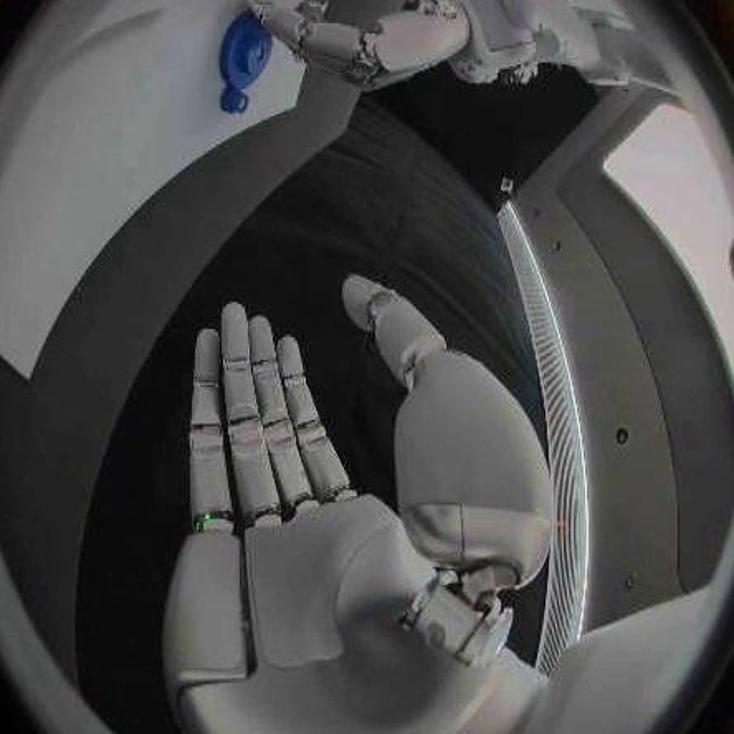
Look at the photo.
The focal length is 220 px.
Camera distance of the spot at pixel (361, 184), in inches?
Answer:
roughly 43.0 inches
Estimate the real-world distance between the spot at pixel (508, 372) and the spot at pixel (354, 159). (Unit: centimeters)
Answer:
roughly 150.4 centimeters
